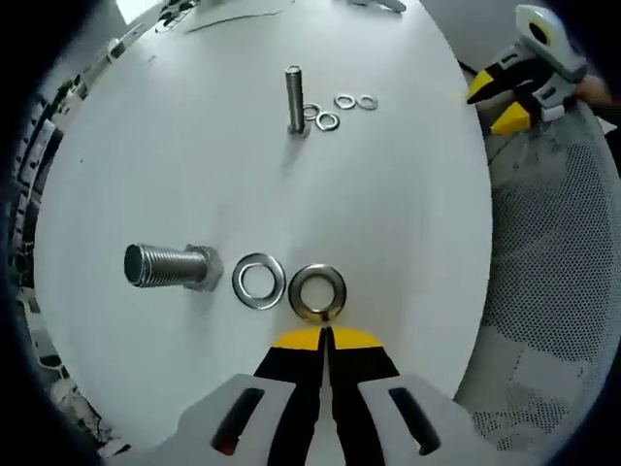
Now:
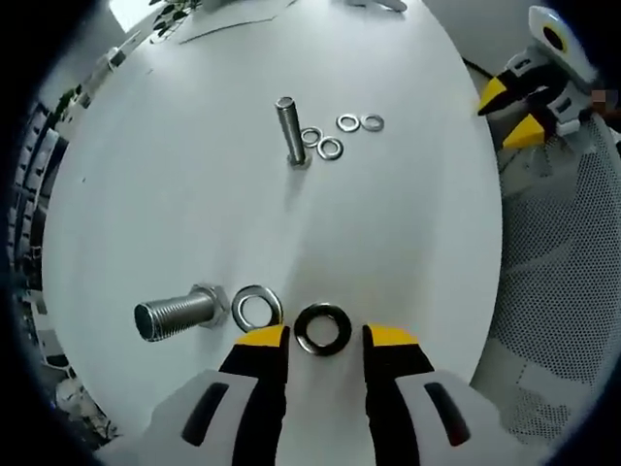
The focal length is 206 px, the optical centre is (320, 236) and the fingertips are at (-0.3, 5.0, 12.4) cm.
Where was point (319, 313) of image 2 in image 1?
[314, 274]
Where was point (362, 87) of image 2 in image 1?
[359, 73]
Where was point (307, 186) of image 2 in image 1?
[304, 155]
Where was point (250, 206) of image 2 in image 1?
[250, 171]
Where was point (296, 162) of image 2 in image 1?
[295, 131]
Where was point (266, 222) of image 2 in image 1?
[264, 186]
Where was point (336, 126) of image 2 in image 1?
[333, 104]
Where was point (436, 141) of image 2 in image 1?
[426, 122]
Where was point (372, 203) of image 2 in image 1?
[366, 171]
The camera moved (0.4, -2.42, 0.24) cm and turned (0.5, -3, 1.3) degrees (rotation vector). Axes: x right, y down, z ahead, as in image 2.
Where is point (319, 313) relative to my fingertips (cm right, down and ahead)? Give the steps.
Same point in image 1: (314, 274)
Lens distortion: too large to triangulate
Depth ≈ 12.7 cm
Right of the camera ≈ -0.1 cm
Down from the camera ≈ 5.0 cm
From the fingertips = (right, down, depth) − fingertips = (-0.1, 5.0, 12.7) − (-0.3, 5.0, 12.4) = (0.2, 0.0, 0.3) cm
If I closed now, would that point be between the fingertips? yes
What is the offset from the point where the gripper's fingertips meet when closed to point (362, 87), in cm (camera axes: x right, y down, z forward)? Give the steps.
Same point in image 1: (359, 73)
Lens distortion: too large to triangulate
Depth ≈ 15.6 cm
Right of the camera ≈ 4.0 cm
Down from the camera ≈ -14.2 cm
From the fingertips = (right, down, depth) − fingertips = (4.0, -14.2, 15.6) − (-0.3, 5.0, 12.4) = (4.3, -19.2, 3.2) cm
If I closed now, would that point be between the fingertips? no
